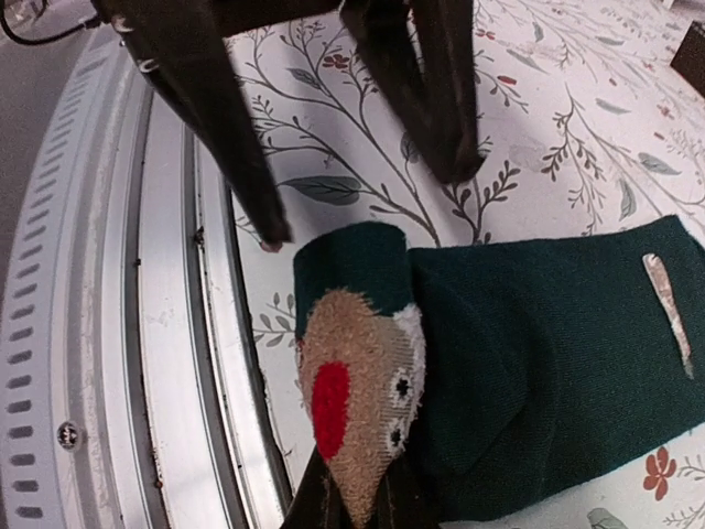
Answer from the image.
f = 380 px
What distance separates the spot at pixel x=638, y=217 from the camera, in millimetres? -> approx. 137mm
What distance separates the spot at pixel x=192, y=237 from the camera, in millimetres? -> approx. 142mm
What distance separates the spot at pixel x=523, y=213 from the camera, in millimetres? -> approx. 139mm
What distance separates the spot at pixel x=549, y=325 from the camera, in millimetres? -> approx. 106mm
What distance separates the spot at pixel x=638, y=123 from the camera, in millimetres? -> approx. 166mm
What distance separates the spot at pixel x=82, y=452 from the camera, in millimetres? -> approx. 99mm
